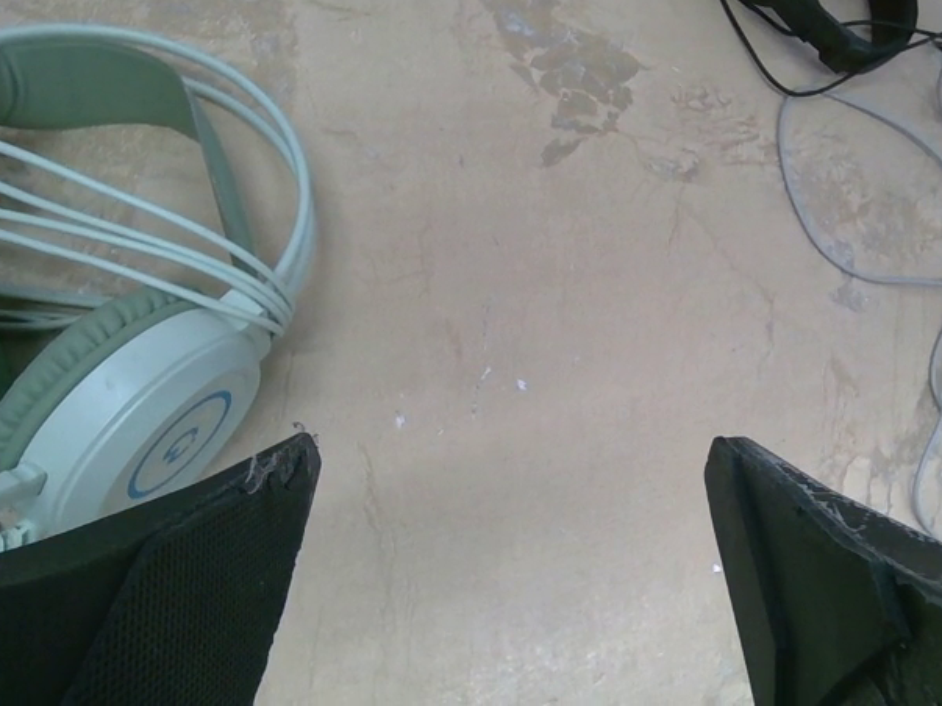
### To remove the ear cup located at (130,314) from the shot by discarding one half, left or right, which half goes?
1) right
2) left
2

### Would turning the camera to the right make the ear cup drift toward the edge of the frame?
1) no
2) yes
2

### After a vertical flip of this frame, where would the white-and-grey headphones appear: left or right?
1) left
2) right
1

